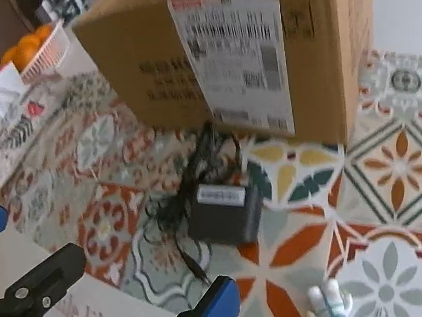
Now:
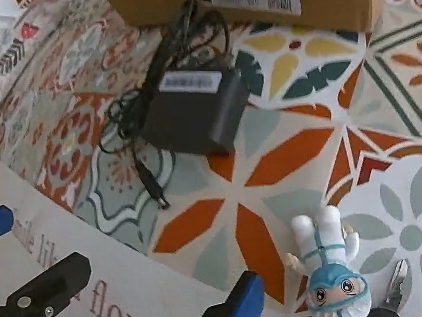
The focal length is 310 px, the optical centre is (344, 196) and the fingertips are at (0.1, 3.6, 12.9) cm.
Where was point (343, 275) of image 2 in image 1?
out of view
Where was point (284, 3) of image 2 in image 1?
[281, 125]
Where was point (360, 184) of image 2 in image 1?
[348, 261]
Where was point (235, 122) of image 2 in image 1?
[256, 222]
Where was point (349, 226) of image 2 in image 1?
[344, 290]
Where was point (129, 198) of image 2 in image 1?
[175, 278]
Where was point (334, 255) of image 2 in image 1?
[337, 310]
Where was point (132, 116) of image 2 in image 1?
[172, 216]
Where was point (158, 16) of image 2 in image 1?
[174, 123]
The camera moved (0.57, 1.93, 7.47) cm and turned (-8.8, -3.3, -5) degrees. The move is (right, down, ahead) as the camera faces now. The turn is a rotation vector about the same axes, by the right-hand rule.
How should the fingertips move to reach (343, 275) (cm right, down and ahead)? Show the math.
In image 1: out of view, so can't triangulate
Depth ≈ 11.5 cm
Right of the camera = (x − centre x) × depth ÷ focal length = (343 − 344) × 11.5 ÷ 310 = 0.0 cm
Down from the camera = (y − centre y) × depth ÷ focal length = (275 − 196) × 11.5 ÷ 310 = 2.9 cm
Offset = (right, down, depth) − fingertips = (0.0, 2.9, 11.5) − (0.1, 3.6, 12.9) = (-0.1, -0.7, -1.4) cm
If I closed now, would that point be between the fingertips? maybe
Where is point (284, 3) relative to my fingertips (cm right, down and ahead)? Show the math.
In image 1: (281, 125)
Lens distortion: too large to triangulate
Depth ≈ 15.5 cm
Right of the camera ≈ -3.5 cm
Down from the camera ≈ -11.4 cm
Offset = (right, down, depth) − fingertips = (-3.5, -11.4, 15.5) − (0.1, 3.6, 12.9) = (-3.6, -15.0, 2.6) cm
If I closed now, would that point be between the fingertips? no
